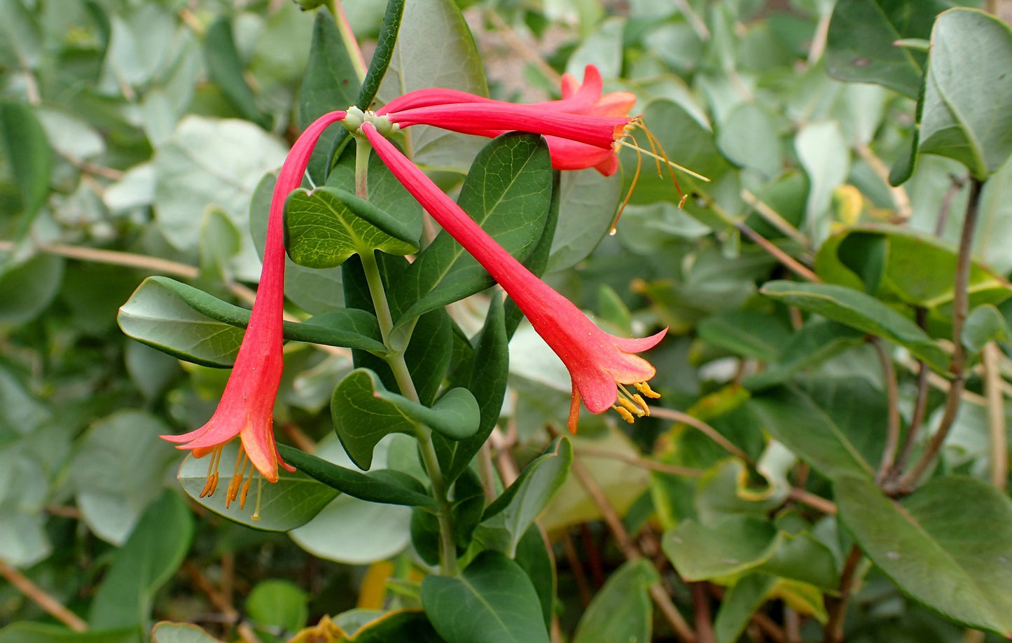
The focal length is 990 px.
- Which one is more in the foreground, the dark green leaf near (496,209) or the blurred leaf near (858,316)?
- It's the dark green leaf.
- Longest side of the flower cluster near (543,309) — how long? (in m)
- It's about 0.067 m long.
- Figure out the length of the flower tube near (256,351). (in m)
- My estimate is 0.045 m.
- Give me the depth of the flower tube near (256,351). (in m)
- Looks like 0.111 m.
